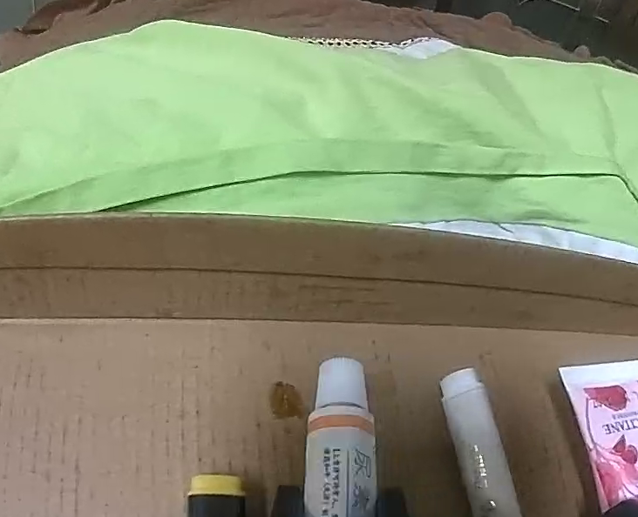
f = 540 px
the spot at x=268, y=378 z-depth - 0.14 meters
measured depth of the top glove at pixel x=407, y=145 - not visible
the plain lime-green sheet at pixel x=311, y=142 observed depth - 0.18 meters
